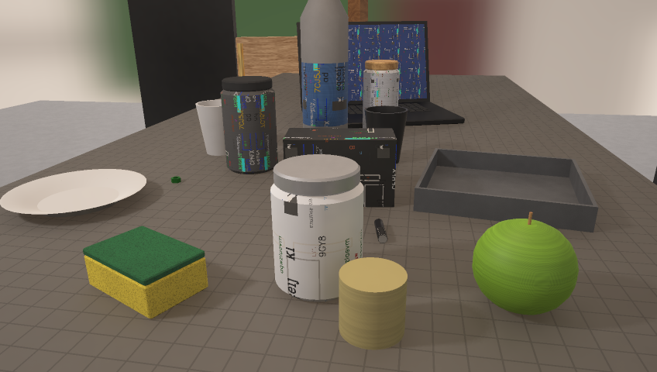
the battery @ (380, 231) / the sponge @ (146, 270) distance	0.246 m
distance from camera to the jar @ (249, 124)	0.714 m
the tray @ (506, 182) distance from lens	0.690 m
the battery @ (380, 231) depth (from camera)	0.520 m
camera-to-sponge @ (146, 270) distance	0.389 m
